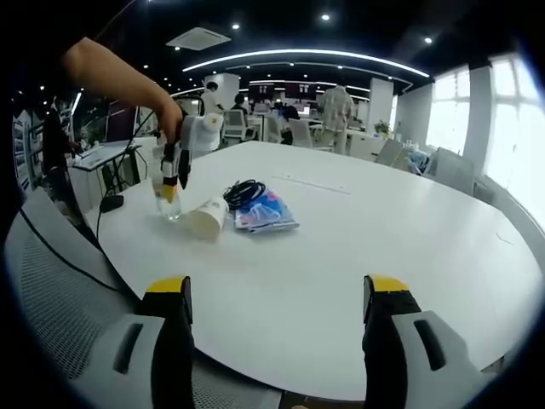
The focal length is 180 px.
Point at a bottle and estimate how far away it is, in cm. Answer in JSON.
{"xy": [169, 206], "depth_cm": 36.3}
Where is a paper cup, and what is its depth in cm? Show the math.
Position in the image: (207, 217)
Opposite edges: (202, 205), (219, 233)
Apparent size = √((219 - 202)² + (233 - 205)²) = 33 px
Physical size ≈ 6.2 cm
Depth = focal length · physical size / apparent size = 180 · 6.2 / 33 = 33.8 cm
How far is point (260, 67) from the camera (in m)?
4.72
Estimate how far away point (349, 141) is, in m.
2.95
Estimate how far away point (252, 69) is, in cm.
485.1
